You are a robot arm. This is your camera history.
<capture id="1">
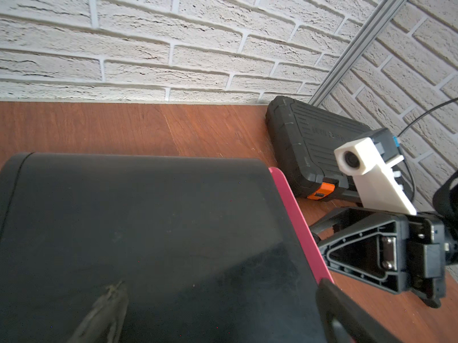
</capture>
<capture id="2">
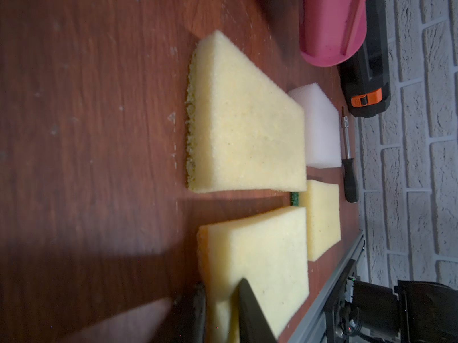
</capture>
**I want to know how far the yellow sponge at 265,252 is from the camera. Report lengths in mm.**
The z-distance from the camera to the yellow sponge at 265,252 is 105 millimeters.

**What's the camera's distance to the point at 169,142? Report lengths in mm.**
The camera's distance to the point at 169,142 comes out to 87 millimeters.

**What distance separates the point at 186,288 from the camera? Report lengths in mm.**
The range from the camera to the point at 186,288 is 86 millimeters.

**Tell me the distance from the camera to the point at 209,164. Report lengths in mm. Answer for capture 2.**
The point at 209,164 has a depth from the camera of 85 millimeters.

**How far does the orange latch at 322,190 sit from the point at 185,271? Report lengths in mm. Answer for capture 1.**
The estimated distance from the orange latch at 322,190 to the point at 185,271 is 377 millimeters.

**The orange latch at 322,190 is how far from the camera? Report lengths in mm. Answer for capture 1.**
The distance between the lens and the orange latch at 322,190 is 415 millimeters.

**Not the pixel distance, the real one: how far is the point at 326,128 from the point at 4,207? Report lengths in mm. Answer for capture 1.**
From the point at 326,128 to the point at 4,207 it is 583 millimeters.

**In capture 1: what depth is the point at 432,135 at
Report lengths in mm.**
Relative to the camera, the point at 432,135 sits at a depth of 540 millimeters.

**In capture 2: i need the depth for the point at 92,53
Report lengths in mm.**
From the lens, the point at 92,53 is about 67 millimeters away.

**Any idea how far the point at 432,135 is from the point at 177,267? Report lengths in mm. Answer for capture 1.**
The segment joining the point at 432,135 and the point at 177,267 has a length of 735 millimeters.

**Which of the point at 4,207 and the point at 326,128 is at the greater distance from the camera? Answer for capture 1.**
From the camera's viewpoint, the farther of the point at 4,207 and the point at 326,128 is the point at 326,128.

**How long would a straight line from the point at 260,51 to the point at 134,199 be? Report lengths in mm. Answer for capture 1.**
The straight-line distance between the point at 260,51 and the point at 134,199 is 510 millimeters.

